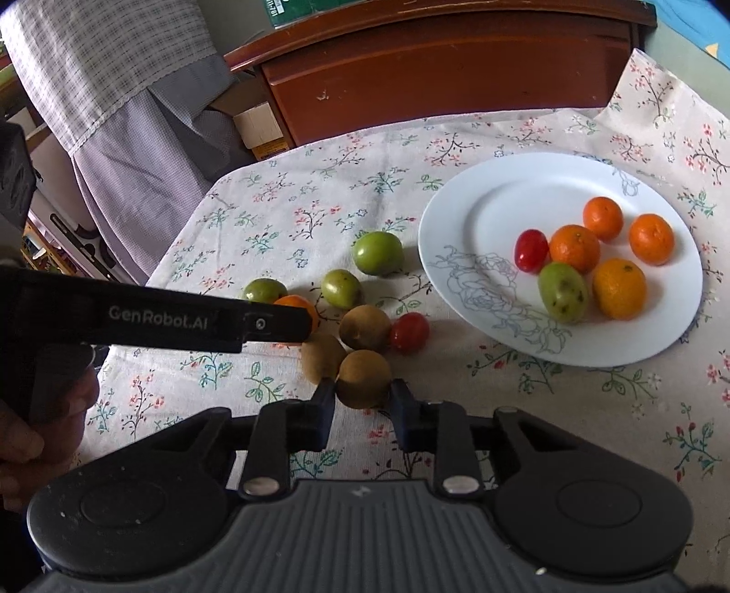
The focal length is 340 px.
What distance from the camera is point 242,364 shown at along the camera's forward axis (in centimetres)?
21.7

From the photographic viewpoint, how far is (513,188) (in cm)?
24.0

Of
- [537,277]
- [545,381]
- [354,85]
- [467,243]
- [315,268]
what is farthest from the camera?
[354,85]

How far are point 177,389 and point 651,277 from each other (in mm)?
332

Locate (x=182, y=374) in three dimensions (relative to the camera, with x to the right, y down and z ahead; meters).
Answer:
(-0.134, 0.050, 0.227)

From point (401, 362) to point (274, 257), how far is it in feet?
0.519

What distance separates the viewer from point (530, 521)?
0.044m

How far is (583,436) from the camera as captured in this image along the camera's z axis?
0.414 feet

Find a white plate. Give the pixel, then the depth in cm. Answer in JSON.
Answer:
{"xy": [479, 219], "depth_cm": 23.0}

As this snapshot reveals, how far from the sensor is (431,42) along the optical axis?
267mm

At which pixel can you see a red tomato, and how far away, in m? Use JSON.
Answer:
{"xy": [530, 250], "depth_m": 0.180}

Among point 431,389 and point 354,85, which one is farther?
point 354,85

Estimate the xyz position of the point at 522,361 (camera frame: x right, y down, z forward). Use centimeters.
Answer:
(8.4, 2.8, 16.1)

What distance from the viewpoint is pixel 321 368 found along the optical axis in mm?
173

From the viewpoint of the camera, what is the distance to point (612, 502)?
42 mm

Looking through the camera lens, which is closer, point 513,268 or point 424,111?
point 513,268

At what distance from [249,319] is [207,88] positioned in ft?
1.944

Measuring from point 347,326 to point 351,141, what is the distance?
11.13 inches

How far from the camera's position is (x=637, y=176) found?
0.670 ft
